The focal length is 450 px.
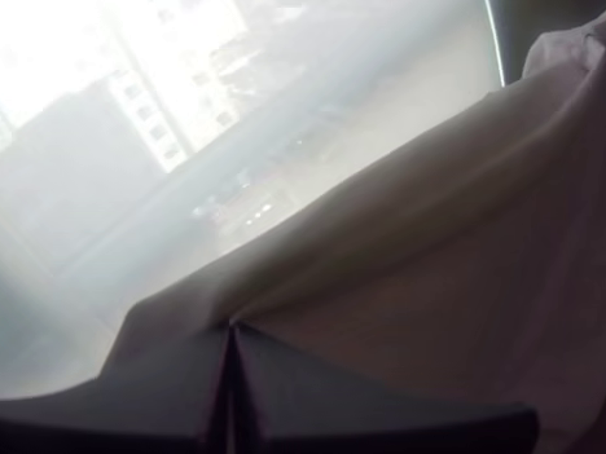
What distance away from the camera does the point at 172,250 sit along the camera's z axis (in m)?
0.783

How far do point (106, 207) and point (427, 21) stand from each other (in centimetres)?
84.1

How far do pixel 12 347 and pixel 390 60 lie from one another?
96.1cm

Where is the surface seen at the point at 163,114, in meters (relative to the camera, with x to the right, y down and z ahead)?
(-0.226, -0.187, 0.694)

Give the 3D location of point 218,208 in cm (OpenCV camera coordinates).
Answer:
(-15.6, -3.4, 81.6)

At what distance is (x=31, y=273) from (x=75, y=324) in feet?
0.420

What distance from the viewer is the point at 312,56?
827 mm

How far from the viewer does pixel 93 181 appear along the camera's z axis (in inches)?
25.74

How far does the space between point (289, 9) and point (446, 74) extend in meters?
0.498

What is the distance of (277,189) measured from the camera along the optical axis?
879 mm

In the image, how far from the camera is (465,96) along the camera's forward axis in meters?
1.136

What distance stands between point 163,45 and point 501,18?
1044 mm

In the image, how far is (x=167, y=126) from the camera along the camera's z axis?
706mm

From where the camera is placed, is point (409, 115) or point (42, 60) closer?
point (42, 60)

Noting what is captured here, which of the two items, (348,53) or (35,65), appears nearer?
(35,65)

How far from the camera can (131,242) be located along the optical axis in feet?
2.391

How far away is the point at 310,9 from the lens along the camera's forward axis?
2.587 feet

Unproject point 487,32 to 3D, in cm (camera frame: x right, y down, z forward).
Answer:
(55.5, -55.0, 113.4)

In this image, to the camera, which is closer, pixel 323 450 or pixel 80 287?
pixel 323 450

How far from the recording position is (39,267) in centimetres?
63.1

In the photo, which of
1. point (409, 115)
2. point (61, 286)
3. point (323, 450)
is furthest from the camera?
point (409, 115)

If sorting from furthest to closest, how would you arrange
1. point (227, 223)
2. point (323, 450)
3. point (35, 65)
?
point (227, 223)
point (35, 65)
point (323, 450)

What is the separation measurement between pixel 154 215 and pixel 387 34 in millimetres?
633
